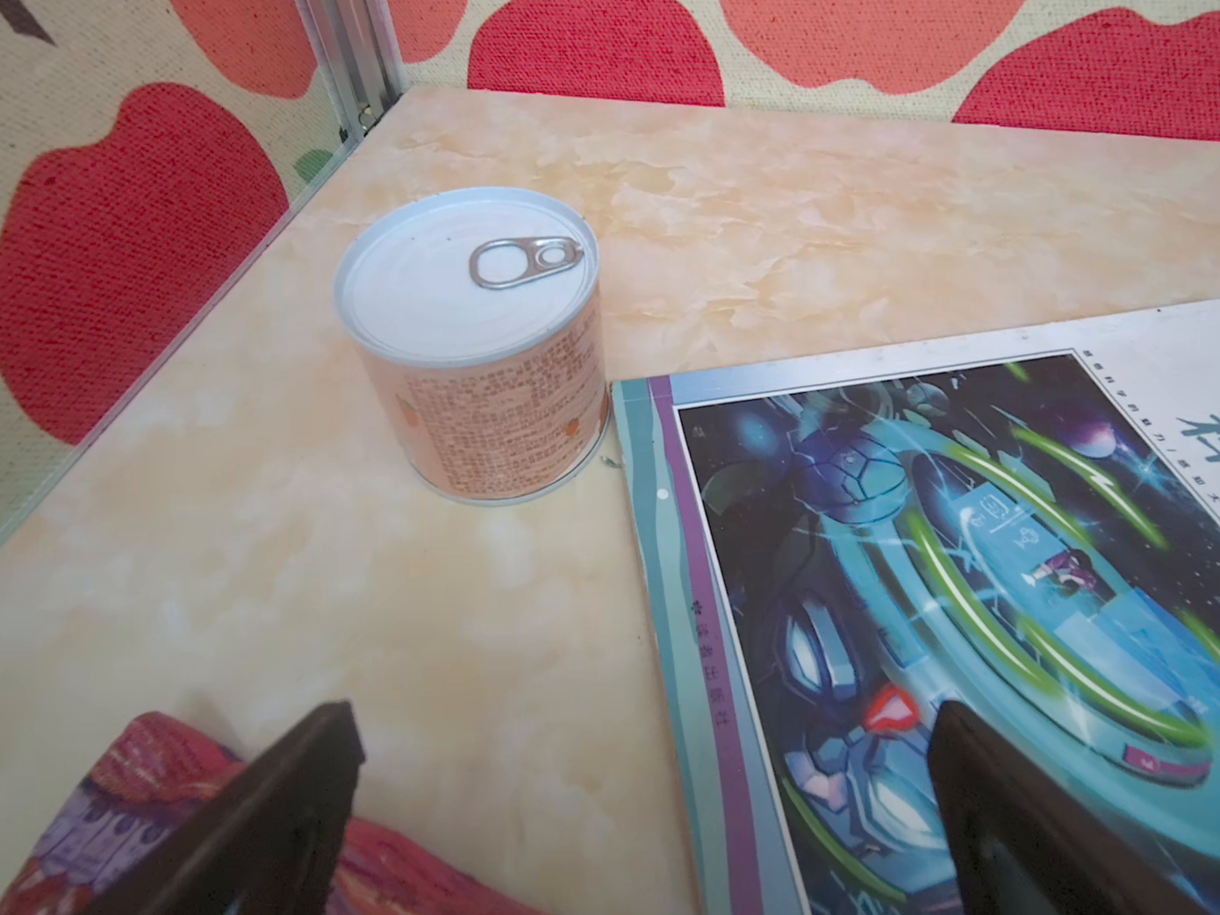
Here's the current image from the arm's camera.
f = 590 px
Tell me the width of the small can at (469, 283) in the real world.
(A) 20 mm
(B) 37 mm
(C) 11 mm
(D) 66 mm
-> (D) 66 mm
What's the range from the camera to the small can at (469, 283)?
(A) 270 mm
(B) 164 mm
-> (B) 164 mm
From the image, estimate how long the small can at (469, 283) really is.
(A) 47 mm
(B) 93 mm
-> (B) 93 mm
